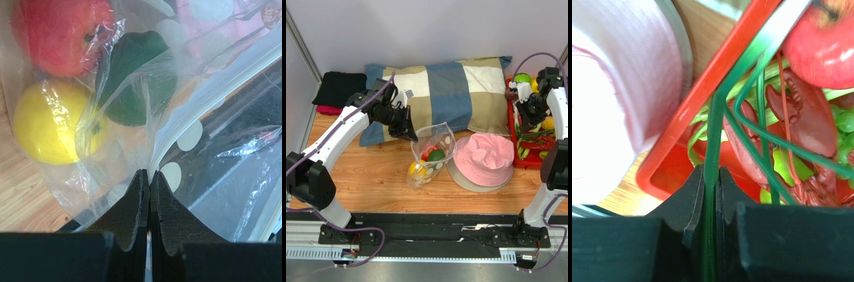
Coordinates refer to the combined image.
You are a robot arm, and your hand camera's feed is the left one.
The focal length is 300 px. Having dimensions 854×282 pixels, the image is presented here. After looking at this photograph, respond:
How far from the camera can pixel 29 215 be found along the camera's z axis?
35.2 cm

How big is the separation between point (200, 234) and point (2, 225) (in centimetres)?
31.5

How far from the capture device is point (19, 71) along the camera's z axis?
26.9 cm

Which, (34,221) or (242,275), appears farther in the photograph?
(34,221)

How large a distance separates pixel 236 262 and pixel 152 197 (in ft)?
0.26

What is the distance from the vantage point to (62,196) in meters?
0.36

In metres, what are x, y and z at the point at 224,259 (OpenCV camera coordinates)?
(0.009, 0.013, 0.032)

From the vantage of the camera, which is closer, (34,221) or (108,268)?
(108,268)

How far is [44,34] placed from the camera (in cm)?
22.7

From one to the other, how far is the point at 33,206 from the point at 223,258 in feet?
1.15

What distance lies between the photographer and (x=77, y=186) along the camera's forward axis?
1.156ft

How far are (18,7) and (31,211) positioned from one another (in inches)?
8.66

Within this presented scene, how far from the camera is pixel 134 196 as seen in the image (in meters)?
0.11

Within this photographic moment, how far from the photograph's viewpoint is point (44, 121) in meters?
0.25

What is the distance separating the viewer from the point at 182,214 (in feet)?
0.30

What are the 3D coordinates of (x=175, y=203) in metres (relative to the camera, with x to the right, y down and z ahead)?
(0.012, 0.021, 0.102)
